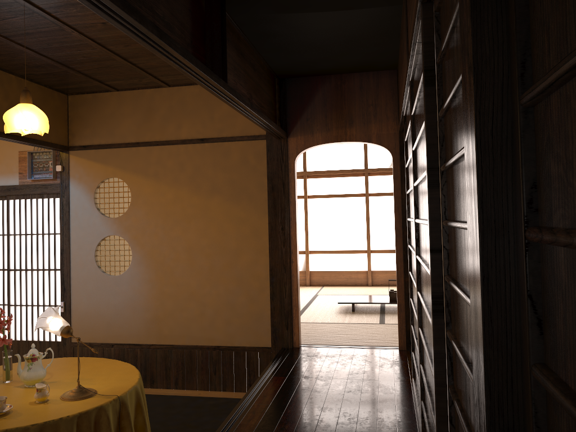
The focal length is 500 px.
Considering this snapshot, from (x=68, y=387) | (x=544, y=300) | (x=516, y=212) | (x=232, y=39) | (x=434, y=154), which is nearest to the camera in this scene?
(x=544, y=300)

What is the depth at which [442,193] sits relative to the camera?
1.77 m

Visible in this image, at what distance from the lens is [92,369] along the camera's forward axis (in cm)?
334

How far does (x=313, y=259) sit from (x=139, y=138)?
8.46 m

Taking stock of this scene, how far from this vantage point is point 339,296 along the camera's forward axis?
7684 millimetres

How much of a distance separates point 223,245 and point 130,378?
193 cm

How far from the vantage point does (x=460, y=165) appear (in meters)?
1.41

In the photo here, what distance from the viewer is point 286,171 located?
4.80m

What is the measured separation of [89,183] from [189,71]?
3115mm

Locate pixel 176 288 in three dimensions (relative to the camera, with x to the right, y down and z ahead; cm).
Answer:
(-111, 87, 499)

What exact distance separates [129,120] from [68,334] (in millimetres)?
2814

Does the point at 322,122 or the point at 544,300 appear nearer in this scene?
the point at 544,300

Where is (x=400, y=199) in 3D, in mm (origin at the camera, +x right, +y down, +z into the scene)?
(1038, -15, 4591)

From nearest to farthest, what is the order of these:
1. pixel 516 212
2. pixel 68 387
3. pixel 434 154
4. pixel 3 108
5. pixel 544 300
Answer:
pixel 544 300 → pixel 516 212 → pixel 434 154 → pixel 68 387 → pixel 3 108

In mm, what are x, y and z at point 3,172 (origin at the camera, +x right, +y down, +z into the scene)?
(-3086, -317, 5412)

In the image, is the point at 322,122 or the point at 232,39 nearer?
the point at 232,39

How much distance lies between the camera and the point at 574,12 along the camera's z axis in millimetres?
553

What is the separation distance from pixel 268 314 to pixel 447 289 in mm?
3231

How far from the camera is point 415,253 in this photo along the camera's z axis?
106 inches

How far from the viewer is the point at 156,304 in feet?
16.5

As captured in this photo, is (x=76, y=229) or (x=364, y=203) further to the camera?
(x=364, y=203)

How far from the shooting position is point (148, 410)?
442 centimetres

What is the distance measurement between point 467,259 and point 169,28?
5.96 ft
